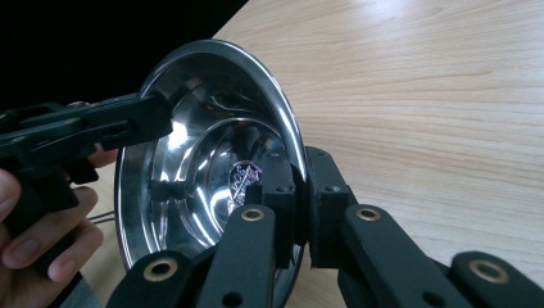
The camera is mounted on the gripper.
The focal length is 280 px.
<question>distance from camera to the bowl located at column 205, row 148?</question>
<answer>0.187 meters</answer>
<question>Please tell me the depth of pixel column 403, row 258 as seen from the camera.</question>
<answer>0.056 meters</answer>
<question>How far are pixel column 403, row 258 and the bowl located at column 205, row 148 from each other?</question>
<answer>0.151 meters</answer>
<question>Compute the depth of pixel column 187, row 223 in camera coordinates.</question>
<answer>0.183 meters</answer>
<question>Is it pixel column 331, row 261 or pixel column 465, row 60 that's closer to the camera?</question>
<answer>Pixel column 331, row 261</answer>
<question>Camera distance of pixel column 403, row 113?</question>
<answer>0.193 meters</answer>
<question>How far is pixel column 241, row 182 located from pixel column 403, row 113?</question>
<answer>0.121 meters</answer>
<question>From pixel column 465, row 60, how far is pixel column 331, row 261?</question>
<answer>0.193 meters</answer>
